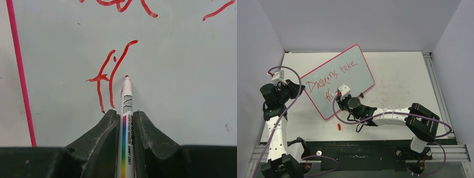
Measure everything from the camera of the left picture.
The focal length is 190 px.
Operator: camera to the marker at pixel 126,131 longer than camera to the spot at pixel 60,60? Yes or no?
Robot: No.
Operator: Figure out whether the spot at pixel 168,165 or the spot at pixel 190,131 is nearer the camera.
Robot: spot at pixel 168,165
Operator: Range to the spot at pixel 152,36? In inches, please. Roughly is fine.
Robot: 7
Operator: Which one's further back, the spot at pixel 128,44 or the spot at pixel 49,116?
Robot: spot at pixel 49,116
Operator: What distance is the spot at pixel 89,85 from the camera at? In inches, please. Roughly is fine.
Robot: 8
